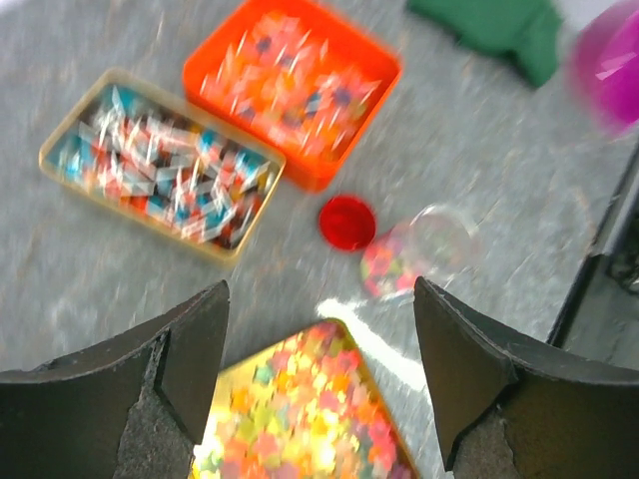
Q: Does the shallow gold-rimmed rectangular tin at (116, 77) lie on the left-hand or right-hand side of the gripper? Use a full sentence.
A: In the photo, the shallow gold-rimmed rectangular tin at (116, 77) is found to the left of the gripper.
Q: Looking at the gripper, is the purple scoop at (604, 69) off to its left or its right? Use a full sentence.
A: The purple scoop at (604, 69) lies to the gripper's right.
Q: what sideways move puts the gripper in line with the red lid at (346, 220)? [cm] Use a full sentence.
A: The left/right gap between the gripper fingers and the red lid at (346, 220) measures 2.6cm right.
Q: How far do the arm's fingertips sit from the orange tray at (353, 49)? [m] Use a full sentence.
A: From the fingertips, the distance to the orange tray at (353, 49) comes to 0.409m.
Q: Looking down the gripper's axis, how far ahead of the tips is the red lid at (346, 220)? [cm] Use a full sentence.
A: Ignoring sideways offset, the red lid at (346, 220) is ahead of the fingertips along the tool axis by 21.4cm.
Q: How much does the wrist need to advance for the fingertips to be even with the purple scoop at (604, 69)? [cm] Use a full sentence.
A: The forward offset of the purple scoop at (604, 69) from the gripper's fingertips along the gripper's axis is 7.3cm.
